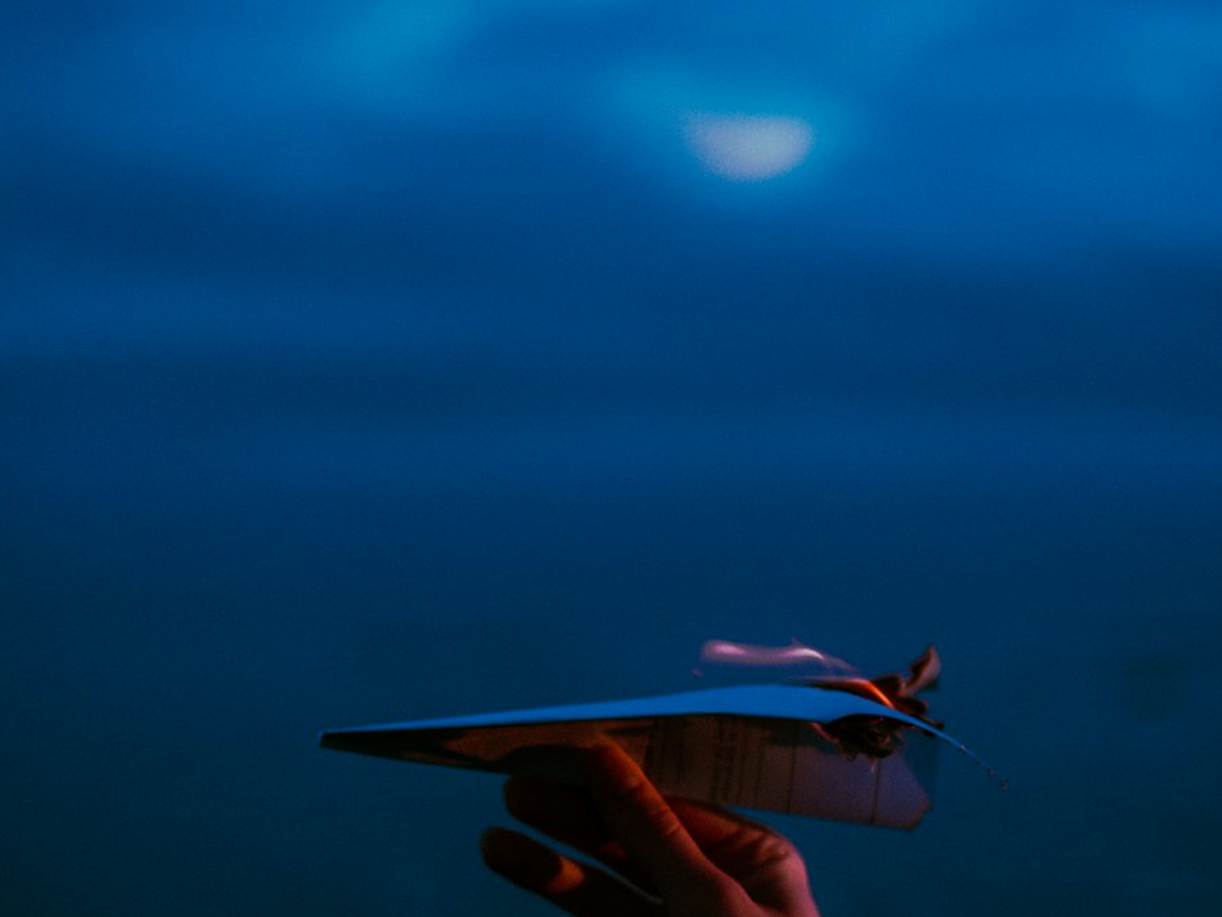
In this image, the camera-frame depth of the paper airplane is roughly 921 millimeters.
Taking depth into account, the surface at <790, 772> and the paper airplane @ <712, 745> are 33 millimeters apart.
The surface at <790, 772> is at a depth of 920 millimeters.
